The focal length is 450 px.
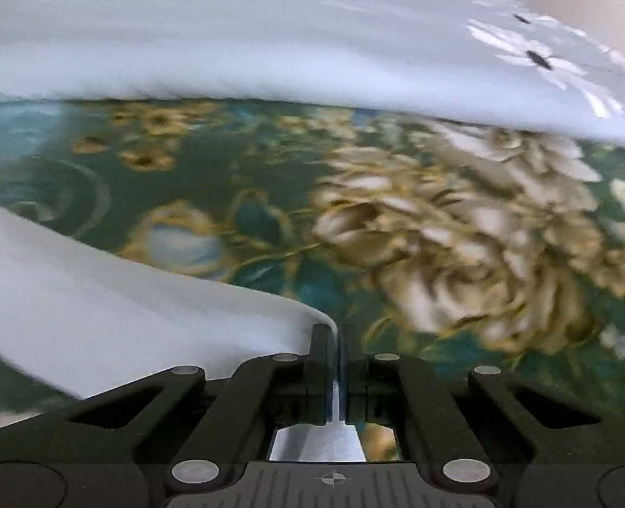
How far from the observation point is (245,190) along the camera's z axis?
0.317 m

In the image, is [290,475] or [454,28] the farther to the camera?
[454,28]

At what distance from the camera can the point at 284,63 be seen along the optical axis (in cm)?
38.8

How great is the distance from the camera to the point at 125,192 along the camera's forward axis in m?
0.295

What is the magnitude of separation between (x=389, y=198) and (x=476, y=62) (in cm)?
25.9

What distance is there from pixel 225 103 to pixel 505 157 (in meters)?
0.277

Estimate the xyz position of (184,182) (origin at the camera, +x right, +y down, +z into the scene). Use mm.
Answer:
(-91, -49, 311)

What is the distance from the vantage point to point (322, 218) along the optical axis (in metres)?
0.310

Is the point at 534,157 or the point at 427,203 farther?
the point at 534,157

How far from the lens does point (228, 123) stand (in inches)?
14.56

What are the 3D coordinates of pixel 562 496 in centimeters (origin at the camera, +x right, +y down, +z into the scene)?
(3.3, 3.3, 4.8)

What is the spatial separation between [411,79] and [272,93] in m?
0.139

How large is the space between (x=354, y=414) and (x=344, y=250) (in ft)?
0.653

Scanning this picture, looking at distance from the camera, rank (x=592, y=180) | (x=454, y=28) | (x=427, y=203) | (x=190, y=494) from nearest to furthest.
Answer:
(x=190, y=494) → (x=427, y=203) → (x=592, y=180) → (x=454, y=28)

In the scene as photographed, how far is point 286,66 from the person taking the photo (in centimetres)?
38.9

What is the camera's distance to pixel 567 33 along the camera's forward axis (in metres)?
0.706

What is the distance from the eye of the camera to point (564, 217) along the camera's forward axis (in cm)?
37.4

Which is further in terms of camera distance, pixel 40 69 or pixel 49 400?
pixel 40 69

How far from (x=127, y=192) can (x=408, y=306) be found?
20.0cm

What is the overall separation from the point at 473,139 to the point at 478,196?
0.327 feet

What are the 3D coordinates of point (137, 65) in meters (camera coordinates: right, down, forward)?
(-0.155, -0.163, 0.356)

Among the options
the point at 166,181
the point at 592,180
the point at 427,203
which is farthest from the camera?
the point at 592,180

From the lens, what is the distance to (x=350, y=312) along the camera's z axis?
0.260m
